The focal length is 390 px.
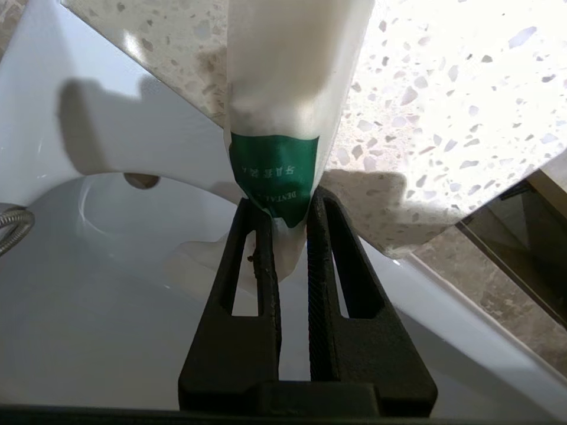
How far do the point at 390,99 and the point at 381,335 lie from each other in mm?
76

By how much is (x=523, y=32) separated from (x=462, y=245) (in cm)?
41.3

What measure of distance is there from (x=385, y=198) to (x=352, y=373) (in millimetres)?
86

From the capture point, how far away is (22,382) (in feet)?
1.709

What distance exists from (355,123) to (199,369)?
9.3cm

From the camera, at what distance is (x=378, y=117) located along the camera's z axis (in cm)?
12.9

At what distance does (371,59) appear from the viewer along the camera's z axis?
11.7 cm

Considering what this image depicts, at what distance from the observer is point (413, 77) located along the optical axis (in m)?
0.121

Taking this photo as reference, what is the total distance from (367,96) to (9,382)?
2.079 ft

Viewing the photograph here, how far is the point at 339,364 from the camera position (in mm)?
76

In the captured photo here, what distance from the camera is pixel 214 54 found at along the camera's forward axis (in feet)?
0.376

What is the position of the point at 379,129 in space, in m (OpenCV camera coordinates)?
(0.032, -0.028, 0.131)

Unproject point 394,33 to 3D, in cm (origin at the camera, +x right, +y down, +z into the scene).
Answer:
(3.2, -5.2, 11.3)

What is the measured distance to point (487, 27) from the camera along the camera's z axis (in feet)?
0.373

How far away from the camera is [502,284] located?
528mm

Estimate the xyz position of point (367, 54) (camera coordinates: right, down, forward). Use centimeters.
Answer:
(2.5, -4.7, 11.6)

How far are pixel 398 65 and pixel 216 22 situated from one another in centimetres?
5.6

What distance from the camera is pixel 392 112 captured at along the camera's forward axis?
0.419 ft
